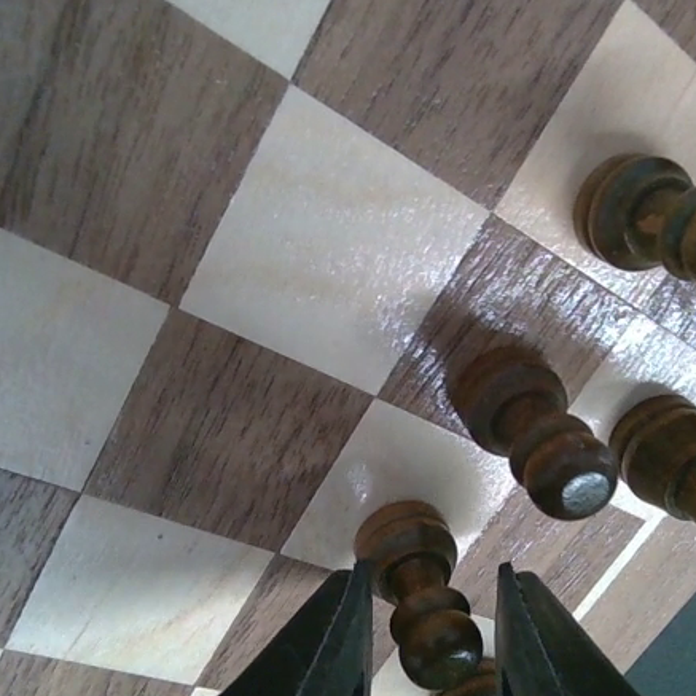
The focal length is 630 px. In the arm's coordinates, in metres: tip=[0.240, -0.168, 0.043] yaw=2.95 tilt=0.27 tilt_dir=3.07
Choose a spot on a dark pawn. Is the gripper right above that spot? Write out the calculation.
Dark pawn: at (408, 539)
Where the gripper would land: (435, 602)
Gap right in the image: about -0.003 m
Gap up in the image: about 0.009 m
Image right, in the arm's axes = (cos(yaw), sin(yaw)) = (cos(2.95), sin(2.95)) = (-0.982, 0.190)
Image up, in the arm's axes = (-sin(yaw), cos(yaw)) = (-0.190, -0.982)
Move = gap right * image right + gap up * image up = -0.003 * (-0.982, 0.190) + 0.009 * (-0.190, -0.982) = (0.001, -0.009) m
Target = tip + move = (0.240, -0.168) + (0.001, -0.009) = (0.241, -0.177) m
Length of the move = sqrt(0.001^2 + (-0.009)^2) = 0.009 m
Lined up (within 0.02 m)? 0.009 < 0.02, so yes
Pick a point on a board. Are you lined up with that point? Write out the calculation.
Board: at (319, 239)
Where the gripper would land: (435, 602)
Gap right in the image: about -0.012 m
Gap up in the image: about 0.054 m
Image right, in the arm's axes = (cos(yaw), sin(yaw)) = (cos(2.95), sin(2.95)) = (-0.982, 0.190)
Image up, in the arm's axes = (-sin(yaw), cos(yaw)) = (-0.190, -0.982)
Move = gap right * image right + gap up * image up = -0.012 * (-0.982, 0.190) + 0.054 * (-0.190, -0.982) = (0.002, -0.055) m
Target = tip + move = (0.240, -0.168) + (0.002, -0.055) = (0.242, -0.223) m
Length of the move = sqrt(0.002^2 + (-0.055)^2) = 0.055 m
Lined up (within 0.02 m)? 0.055 >= 0.02, so no
